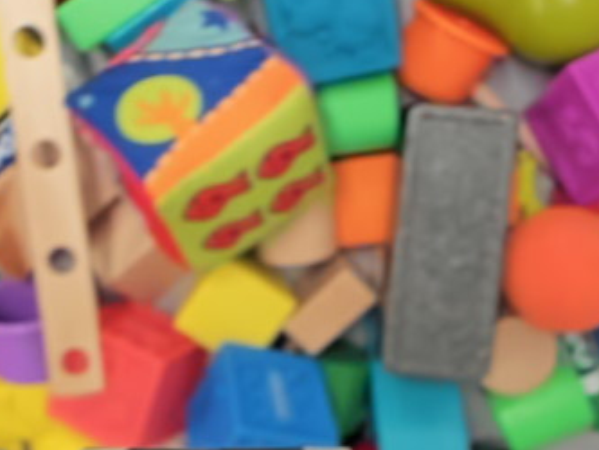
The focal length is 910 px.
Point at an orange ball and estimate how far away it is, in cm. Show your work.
Location: (571, 265)
Opposite edges: (570, 207), (570, 332)
Size in pixels = 332 - 207 = 125 px
Physical size ~ 5.8 cm
Depth = focal length * physical size / size in pixels = 910 * 5.8 / 125 = 42.2 cm
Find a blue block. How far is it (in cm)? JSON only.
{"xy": [331, 0], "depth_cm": 39.8}
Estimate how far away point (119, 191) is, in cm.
45.1
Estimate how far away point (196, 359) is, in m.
0.46
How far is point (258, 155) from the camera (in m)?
0.36
